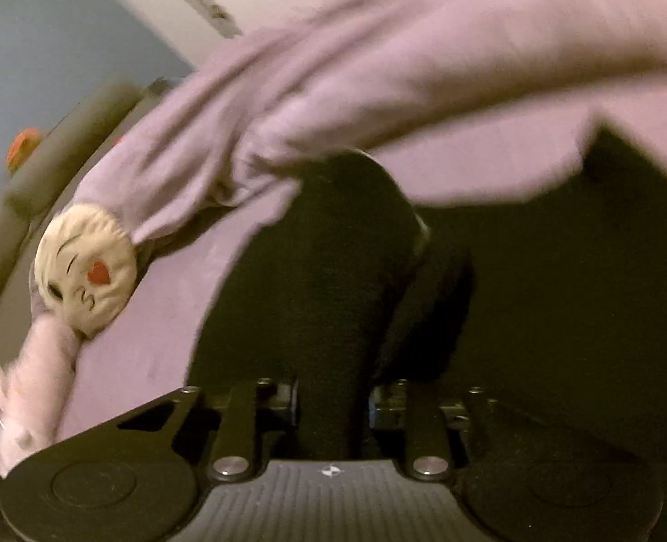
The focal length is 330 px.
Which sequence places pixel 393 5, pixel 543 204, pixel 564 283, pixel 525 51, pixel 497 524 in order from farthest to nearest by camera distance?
pixel 393 5
pixel 525 51
pixel 543 204
pixel 564 283
pixel 497 524

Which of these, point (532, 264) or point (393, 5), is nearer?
point (532, 264)

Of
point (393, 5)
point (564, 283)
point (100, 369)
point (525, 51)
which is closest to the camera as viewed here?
point (564, 283)

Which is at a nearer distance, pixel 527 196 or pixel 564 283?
pixel 564 283

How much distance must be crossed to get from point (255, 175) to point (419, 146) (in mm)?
243

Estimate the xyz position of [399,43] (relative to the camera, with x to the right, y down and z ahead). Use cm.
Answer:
(6.9, -23.8, 29.0)

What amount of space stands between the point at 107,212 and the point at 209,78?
0.318 m

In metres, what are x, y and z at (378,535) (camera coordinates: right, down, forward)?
(0.007, 0.039, 0.038)

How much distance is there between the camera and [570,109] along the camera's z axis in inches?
8.40

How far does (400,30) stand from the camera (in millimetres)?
306

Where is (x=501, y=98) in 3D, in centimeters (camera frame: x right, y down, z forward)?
(16.4, -17.1, 26.9)

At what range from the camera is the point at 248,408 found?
0.254 ft

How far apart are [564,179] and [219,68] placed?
0.514m

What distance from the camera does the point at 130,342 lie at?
48.1cm

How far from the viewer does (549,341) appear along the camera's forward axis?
0.445ft

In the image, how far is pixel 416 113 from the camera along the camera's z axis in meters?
0.312

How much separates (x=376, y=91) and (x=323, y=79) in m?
0.084

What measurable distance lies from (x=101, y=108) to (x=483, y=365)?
1701mm

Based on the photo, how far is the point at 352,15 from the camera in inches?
15.13

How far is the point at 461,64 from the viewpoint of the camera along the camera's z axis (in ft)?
0.825

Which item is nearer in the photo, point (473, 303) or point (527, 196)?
point (473, 303)

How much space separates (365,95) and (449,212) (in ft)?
0.582

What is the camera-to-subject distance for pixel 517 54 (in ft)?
0.724
